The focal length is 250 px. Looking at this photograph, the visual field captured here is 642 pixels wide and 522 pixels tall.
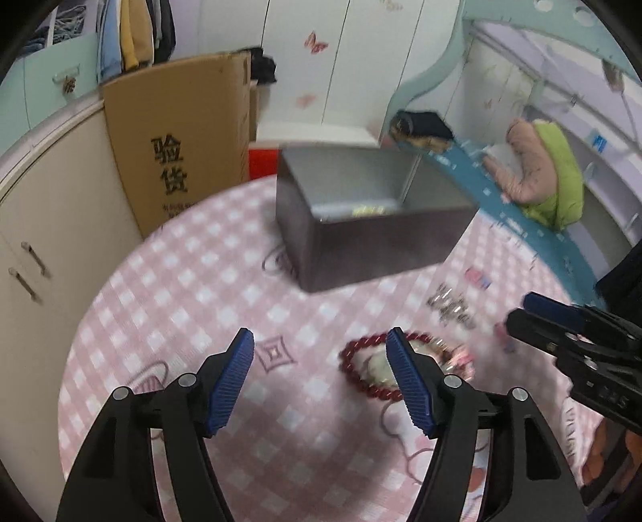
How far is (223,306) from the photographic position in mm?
161

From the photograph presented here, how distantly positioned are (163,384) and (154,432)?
33 millimetres

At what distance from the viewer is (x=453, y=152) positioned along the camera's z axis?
1284 mm

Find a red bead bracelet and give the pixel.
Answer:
[353,363]

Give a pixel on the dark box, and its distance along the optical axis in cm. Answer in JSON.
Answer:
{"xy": [361, 241], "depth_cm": 14.8}

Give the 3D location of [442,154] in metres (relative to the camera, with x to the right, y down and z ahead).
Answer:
(0.696, -0.667, 1.212)

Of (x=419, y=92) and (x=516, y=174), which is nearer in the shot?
(x=516, y=174)

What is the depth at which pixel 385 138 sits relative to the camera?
1.349m

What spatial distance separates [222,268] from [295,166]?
102 mm

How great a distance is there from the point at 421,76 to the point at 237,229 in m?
1.558

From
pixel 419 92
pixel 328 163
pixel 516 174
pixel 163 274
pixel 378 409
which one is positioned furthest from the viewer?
pixel 419 92

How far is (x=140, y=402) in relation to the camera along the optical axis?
0.060 meters

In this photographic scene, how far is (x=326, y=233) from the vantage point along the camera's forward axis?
133 mm

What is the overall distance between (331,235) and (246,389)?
102 mm

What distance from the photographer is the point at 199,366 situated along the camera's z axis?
13.2cm

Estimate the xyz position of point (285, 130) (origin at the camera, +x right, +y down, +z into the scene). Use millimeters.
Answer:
(-198, -733, 1160)

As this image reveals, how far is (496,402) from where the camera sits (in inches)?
2.48

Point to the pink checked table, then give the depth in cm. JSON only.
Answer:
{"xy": [193, 257], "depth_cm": 18.2}

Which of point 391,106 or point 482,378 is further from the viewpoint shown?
point 391,106

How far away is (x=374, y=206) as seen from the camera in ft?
0.837
